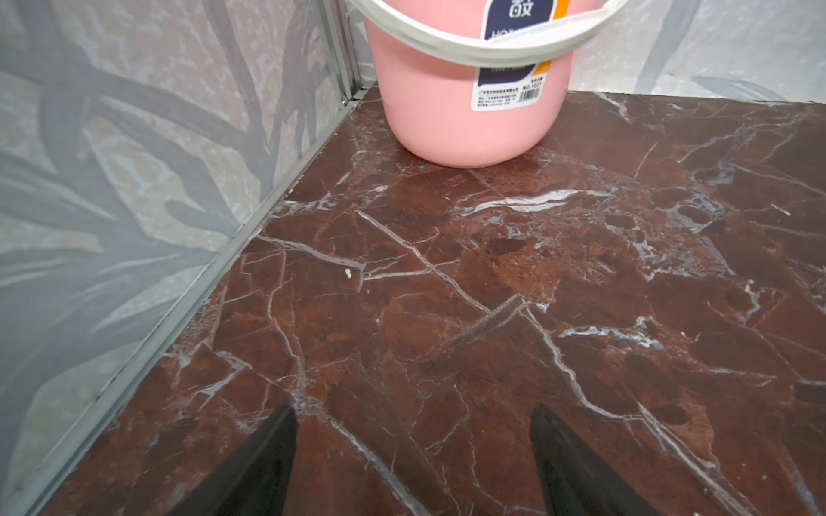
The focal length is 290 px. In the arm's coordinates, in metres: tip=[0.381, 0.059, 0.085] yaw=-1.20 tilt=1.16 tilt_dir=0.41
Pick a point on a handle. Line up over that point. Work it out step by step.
Handle: pixel (537, 44)
Where the gripper would land: (423, 453)
Offset right in the image ≈ 0.079 m
Offset up in the image ≈ 0.173 m
Image right, in the arm's axes = (cos(yaw), sin(yaw)) = (cos(-1.20), sin(-1.20)) = (0.362, -0.932)
Image up, in the arm's axes = (-sin(yaw), cos(yaw)) = (0.932, 0.362)
Move = offset right × image right + offset up × image up = 0.079 × (0.362, -0.932) + 0.173 × (0.932, 0.362) = (0.190, -0.011) m
Target = tip + move = (0.381, 0.059) + (0.190, -0.011) = (0.571, 0.048) m
Length of the move = √(0.190² + (-0.011)²) = 0.190 m
Already lined up (within 0.02 m)? 0.190 ≥ 0.02, so no
